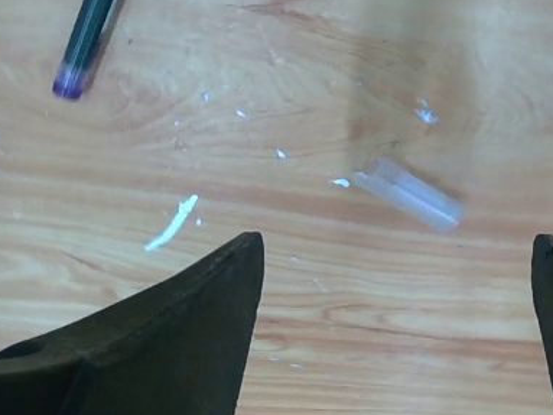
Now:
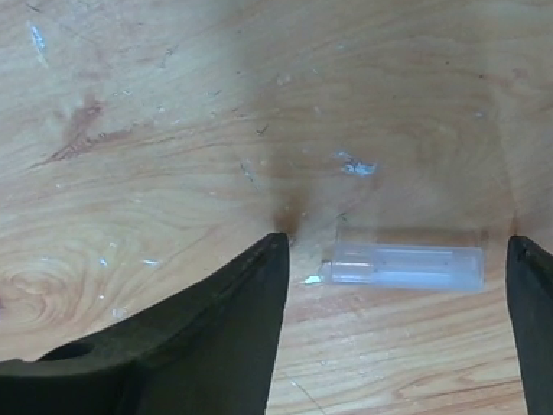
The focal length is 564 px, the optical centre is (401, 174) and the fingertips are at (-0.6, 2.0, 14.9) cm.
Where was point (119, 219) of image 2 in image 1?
[249, 70]
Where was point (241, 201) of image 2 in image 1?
[341, 100]
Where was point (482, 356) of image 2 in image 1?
[409, 301]
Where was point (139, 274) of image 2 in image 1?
[223, 118]
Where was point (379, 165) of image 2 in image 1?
[438, 119]
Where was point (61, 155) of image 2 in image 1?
[254, 8]
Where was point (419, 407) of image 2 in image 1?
[333, 333]
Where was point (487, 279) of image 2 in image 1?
[456, 234]
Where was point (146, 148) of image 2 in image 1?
[312, 34]
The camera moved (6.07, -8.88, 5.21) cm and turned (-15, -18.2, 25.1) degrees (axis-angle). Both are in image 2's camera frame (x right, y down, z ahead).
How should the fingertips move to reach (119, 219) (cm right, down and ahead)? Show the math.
Same point in image 1: (249, 70)
Lens distortion: small
Corrected for the turn = (249, 70) rotated by (15, 18.2, -25.1) degrees = (360, -42)
Parallax in y = -42 − 219 = -261 px
Pixels from centre = -42 − 174 = -216 px
Depth = (focal length × move down − pixels from centre × move ahead) ÷ parallax = (564 × (-8.88) − (-216) × 5.21) ÷ (-261) = (-5008.32 − (-1125.36)) ÷ (-261) = -3882.96 ÷ (-261) = 14.9 cm
Right of the camera = (x − centre x) × depth ÷ focal length = (119 − 401) × 14.9 ÷ 564 = -7.5 cm
Down from the camera = (y − centre y) × depth ÷ focal length = (219 − 174) × 14.9 ÷ 564 = 1.2 cm
Offset = (right, down, depth) − fingertips = (-7.5, 1.2, 14.9) − (-0.6, 2.0, 14.9) = (-6.9, -0.8, 0.0) cm
If I closed now, would that point be between the fingertips? no
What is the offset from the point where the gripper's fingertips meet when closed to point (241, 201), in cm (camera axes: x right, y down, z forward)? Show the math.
Same point in image 1: (341, 100)
Lens distortion: small
Corrected for the turn = (341, 100) rotated by (15, 18.2, -25.1) degrees = (457, -61)
Parallax in y = -61 − 201 = -262 px
Pixels from centre = -61 − 174 = -235 px
Depth = (focal length × move down − pixels from centre × move ahead) ÷ parallax = (564 × (-8.88) − (-235) × 5.21) ÷ (-262) = (-5008.32 − (-1224.35)) ÷ (-262) = -3783.97 ÷ (-262) = 14.4 cm
Right of the camera = (x − centre x) × depth ÷ focal length = (241 − 401) × 14.4 ÷ 564 = -4.1 cm
Down from the camera = (y − centre y) × depth ÷ focal length = (201 − 174) × 14.4 ÷ 564 = 0.7 cm
Offset = (right, down, depth) − fingertips = (-4.1, 0.7, 14.4) − (-0.6, 2.0, 14.9) = (-3.5, -1.3, -0.5) cm
If I closed now, would that point be between the fingertips? maybe
